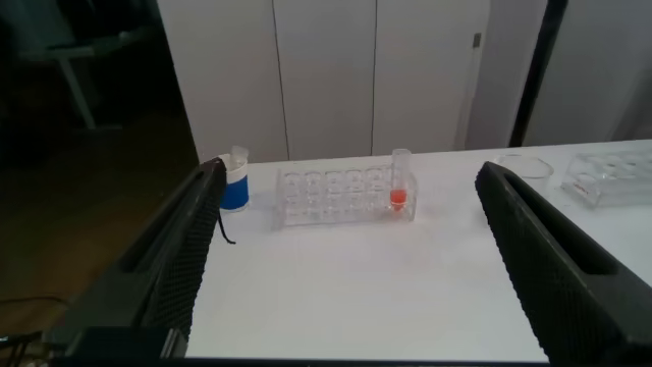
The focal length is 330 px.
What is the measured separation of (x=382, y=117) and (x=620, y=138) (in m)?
1.377

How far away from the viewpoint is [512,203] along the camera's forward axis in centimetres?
9.5

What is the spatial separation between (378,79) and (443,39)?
314 millimetres

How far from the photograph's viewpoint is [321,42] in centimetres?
131.6

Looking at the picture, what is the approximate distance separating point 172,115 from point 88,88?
78.9 cm

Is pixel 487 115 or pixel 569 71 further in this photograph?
pixel 569 71

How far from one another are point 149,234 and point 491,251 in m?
0.529

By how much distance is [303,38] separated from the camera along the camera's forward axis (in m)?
1.304

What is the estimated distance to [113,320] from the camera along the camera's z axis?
6.4cm

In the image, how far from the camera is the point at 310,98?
56.66 inches

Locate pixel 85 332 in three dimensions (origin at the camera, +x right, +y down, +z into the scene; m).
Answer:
(-0.044, 0.028, 0.061)

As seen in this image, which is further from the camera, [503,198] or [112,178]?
[112,178]

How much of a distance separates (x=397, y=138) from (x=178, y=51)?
3.098ft

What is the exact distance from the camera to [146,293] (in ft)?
0.227

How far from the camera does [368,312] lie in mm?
425

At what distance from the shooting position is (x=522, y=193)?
0.098 m

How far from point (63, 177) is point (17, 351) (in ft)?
5.741

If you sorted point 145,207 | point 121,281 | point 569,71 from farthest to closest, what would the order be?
1. point 145,207
2. point 569,71
3. point 121,281

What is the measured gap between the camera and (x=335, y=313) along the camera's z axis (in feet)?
1.402

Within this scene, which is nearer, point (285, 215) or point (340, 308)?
point (340, 308)

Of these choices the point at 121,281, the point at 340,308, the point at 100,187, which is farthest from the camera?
the point at 100,187

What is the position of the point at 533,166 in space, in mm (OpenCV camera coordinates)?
(340, -25, 521)

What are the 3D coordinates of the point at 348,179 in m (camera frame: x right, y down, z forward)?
(0.051, -0.004, 0.583)
